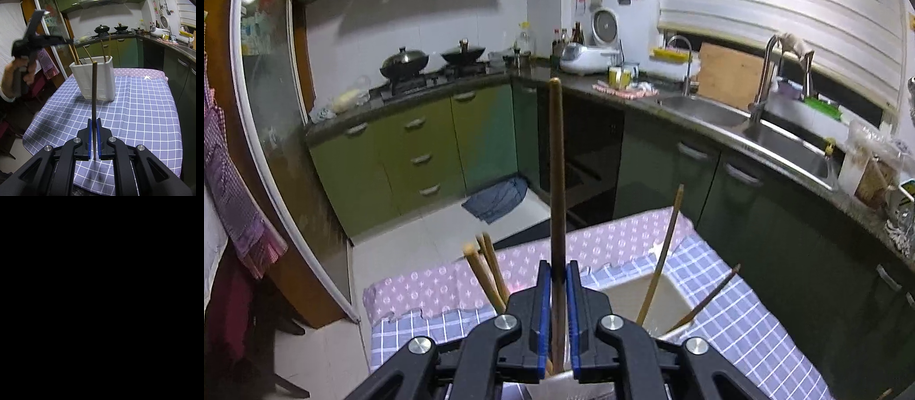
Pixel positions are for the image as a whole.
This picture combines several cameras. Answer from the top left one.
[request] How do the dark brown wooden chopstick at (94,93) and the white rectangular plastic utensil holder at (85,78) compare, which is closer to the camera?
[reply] The dark brown wooden chopstick
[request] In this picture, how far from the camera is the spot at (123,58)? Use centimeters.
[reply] About 169.4 centimeters
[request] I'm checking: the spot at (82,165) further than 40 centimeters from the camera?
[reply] No
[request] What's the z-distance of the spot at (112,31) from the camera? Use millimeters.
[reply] About 1722 millimeters
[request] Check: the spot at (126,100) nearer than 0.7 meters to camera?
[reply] Yes
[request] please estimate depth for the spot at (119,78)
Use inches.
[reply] About 17.9 inches
